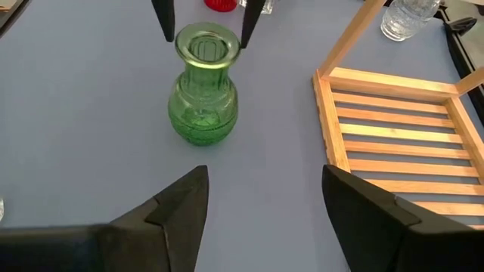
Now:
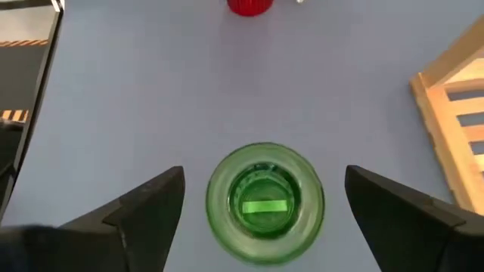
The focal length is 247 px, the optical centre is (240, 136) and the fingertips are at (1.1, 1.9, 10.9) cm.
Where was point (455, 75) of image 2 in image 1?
[334, 73]
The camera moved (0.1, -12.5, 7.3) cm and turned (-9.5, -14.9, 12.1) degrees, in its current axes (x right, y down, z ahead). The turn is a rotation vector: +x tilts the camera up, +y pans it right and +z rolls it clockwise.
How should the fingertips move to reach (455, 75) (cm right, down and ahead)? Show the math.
Same point in image 1: (334, 73)
Lens distortion: small
Corrected for the turn = (334, 73) rotated by (9.5, 14.9, -12.1) degrees = (403, -17)
Shift in y = -17 − 75 = -92 px
Pixels from centre = -17 − 136 = -153 px
Depth = (focal length × move down − pixels from centre × move ahead) / shift = (247 × (-12.5) − (-153) × 7.3) / (-92) = (-3087.5 − (-1116.9)) / (-92) = -1970.6 / (-92) = 21.4 cm
Right of the camera ≈ 18.9 cm
Down from the camera ≈ -5.3 cm
Offset = (right, down, depth) − fingertips = (18.9, -5.3, 21.4) − (1.1, 1.9, 10.9) = (17.8, -7.2, 10.5) cm
Would the fingertips close on that exact spot? no
